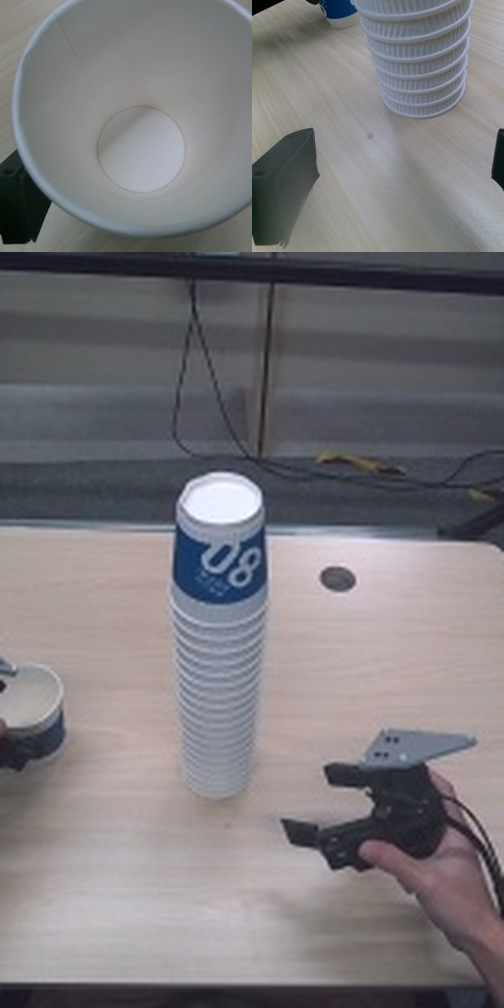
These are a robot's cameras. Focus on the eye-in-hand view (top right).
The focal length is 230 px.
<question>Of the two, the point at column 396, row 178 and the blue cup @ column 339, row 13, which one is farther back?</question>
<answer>The blue cup @ column 339, row 13</answer>
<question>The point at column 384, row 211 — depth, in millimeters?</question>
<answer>155 mm</answer>
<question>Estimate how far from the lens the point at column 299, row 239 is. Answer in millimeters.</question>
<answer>156 mm</answer>
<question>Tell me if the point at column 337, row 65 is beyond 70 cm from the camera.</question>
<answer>No</answer>
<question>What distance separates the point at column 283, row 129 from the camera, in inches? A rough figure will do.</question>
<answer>9 in</answer>
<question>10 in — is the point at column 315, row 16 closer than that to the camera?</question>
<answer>No</answer>
